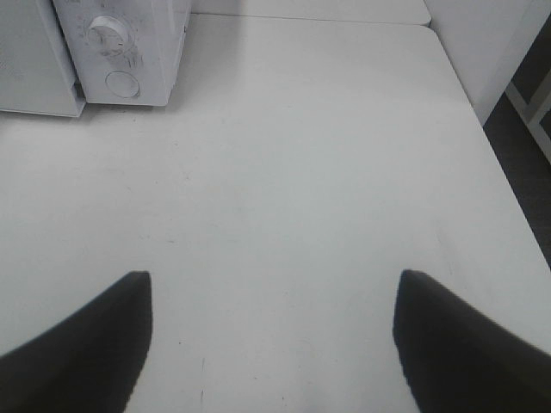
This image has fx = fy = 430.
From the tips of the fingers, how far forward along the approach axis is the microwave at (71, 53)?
approximately 0.375 metres

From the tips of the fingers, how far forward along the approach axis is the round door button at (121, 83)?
approximately 0.393 metres

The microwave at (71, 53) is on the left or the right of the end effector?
left

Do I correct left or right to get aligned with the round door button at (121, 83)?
left

